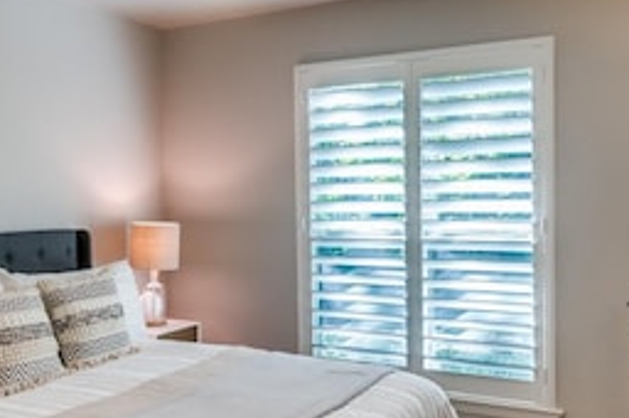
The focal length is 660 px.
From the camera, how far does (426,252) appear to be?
12.3 feet

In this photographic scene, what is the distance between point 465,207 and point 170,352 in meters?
1.74

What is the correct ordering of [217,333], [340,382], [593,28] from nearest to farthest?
[340,382] < [593,28] < [217,333]

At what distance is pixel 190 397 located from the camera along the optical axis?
7.90ft

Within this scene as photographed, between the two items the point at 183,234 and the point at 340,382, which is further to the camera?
the point at 183,234

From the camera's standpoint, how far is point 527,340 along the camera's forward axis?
3511mm

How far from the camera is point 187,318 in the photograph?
15.0 feet

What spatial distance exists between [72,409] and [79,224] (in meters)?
1.88

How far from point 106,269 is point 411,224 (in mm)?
1696

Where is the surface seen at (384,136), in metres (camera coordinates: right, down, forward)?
(0.40, -0.42, 3.86)

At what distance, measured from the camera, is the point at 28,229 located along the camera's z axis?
358 centimetres

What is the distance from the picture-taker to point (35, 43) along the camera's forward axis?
144 inches

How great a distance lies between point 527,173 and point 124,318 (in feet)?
7.14

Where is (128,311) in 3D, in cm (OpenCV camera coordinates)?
(-94, 52, 328)

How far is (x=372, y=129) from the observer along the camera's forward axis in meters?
3.89

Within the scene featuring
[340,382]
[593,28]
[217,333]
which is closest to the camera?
[340,382]

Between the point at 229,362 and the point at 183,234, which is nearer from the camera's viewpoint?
the point at 229,362

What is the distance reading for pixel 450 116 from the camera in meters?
3.66

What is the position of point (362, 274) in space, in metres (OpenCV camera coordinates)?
(0.28, 0.39, 3.96)

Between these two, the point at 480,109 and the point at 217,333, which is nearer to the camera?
the point at 480,109

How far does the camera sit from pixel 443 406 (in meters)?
2.70

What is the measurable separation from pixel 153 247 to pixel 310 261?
0.97m

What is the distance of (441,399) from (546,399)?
3.51ft
